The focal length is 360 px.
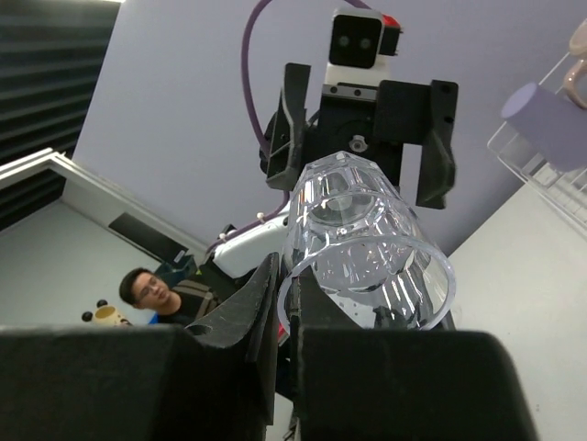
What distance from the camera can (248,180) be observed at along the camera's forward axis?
82.4 cm

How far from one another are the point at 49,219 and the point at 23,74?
115.5 cm

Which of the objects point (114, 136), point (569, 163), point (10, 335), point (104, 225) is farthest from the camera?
point (104, 225)

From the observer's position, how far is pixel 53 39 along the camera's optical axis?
2.459m

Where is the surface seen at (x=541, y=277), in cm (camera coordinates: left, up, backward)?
(-36.4, -9.0, -53.9)

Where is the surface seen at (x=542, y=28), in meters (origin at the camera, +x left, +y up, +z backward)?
(-0.420, 0.329, -0.618)

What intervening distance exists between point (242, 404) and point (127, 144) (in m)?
0.892

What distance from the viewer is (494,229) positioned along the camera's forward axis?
70.7cm

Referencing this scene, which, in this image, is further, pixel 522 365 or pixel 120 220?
pixel 120 220

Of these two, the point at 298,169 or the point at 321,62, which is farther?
the point at 321,62

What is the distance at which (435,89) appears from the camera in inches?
10.86

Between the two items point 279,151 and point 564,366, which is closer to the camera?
point 279,151

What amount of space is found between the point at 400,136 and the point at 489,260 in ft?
1.616

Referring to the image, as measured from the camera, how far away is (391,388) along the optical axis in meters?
0.030

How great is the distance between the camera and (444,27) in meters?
0.641

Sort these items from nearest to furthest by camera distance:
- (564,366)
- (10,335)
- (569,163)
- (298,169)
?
(10,335), (298,169), (564,366), (569,163)

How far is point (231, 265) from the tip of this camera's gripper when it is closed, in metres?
0.408

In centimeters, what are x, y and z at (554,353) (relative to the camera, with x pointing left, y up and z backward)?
(-32.5, -17.2, -45.7)

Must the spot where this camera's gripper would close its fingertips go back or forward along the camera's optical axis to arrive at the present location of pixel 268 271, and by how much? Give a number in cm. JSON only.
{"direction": "back", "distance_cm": 3.1}

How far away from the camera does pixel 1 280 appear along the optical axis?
2.535 metres

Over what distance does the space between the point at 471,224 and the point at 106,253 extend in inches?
115.65

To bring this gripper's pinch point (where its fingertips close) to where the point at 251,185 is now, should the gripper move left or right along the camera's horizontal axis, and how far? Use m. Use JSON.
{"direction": "left", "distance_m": 0.107}

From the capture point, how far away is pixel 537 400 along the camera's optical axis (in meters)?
0.444

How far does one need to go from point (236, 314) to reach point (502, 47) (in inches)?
29.45

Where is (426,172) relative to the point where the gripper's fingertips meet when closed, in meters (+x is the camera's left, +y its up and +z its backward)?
(-0.093, 0.050, -0.100)

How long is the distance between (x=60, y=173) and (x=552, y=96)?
3.319 ft

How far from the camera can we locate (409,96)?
0.292 m
